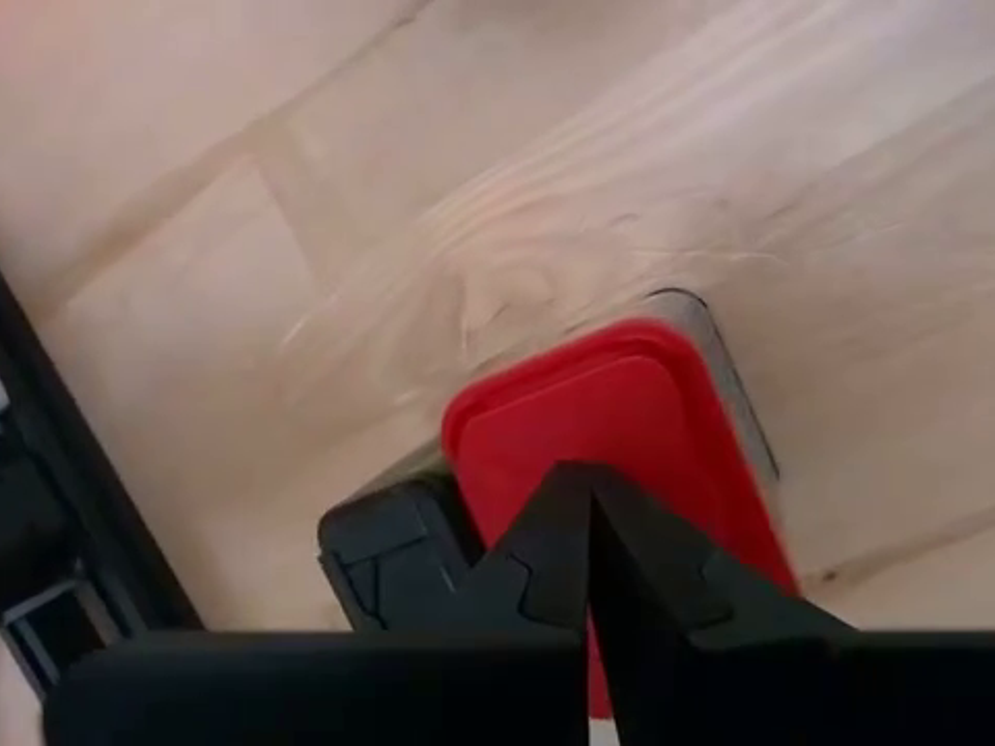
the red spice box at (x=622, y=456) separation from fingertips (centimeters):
1
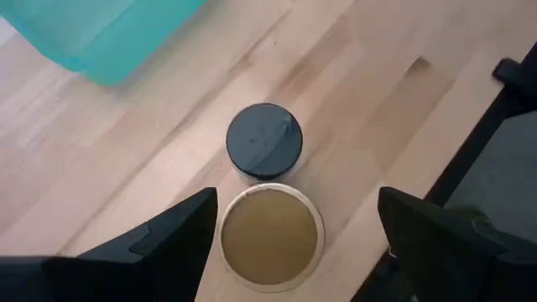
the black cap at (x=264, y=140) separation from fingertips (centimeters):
6
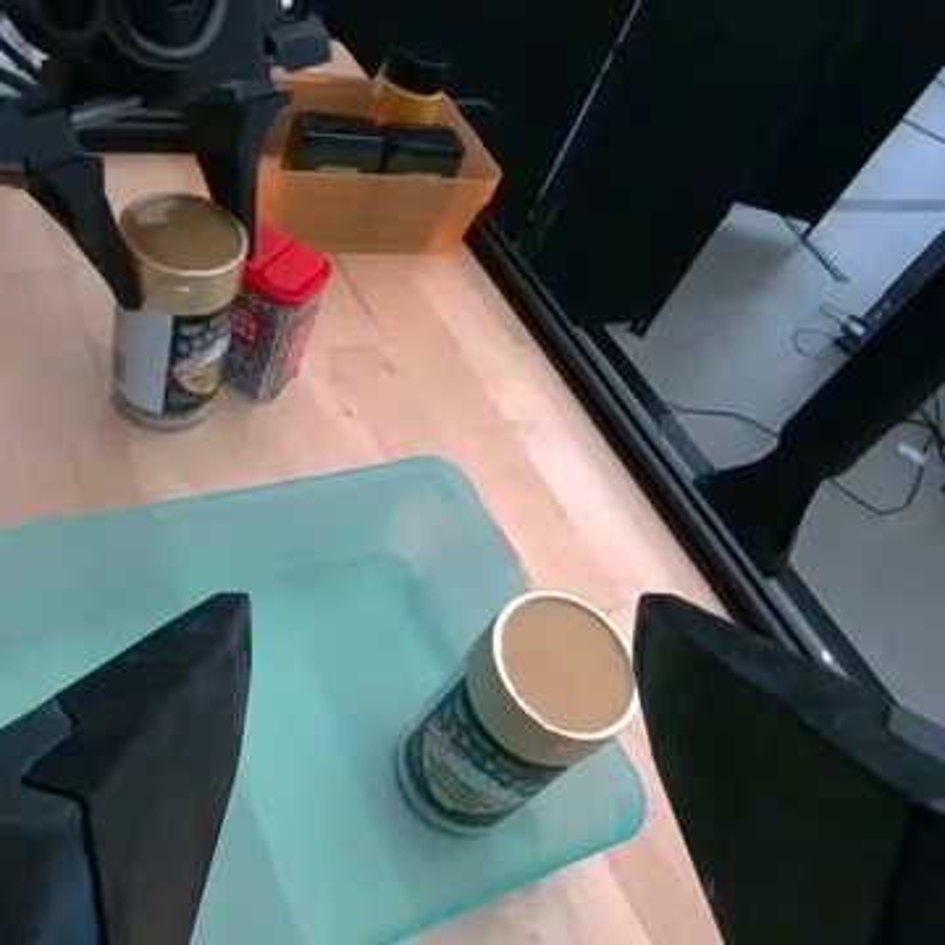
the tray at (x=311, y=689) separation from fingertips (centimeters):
29
